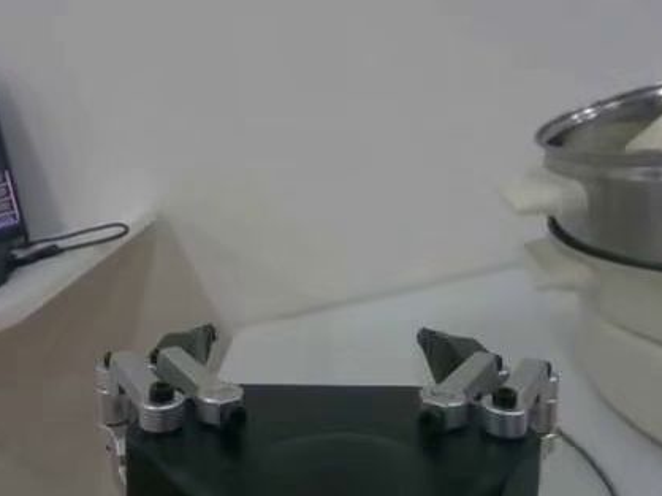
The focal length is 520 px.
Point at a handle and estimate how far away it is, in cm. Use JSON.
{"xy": [558, 271], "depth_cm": 38.3}
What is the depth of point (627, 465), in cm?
36.2
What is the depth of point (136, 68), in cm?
69.5
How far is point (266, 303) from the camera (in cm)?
75.1
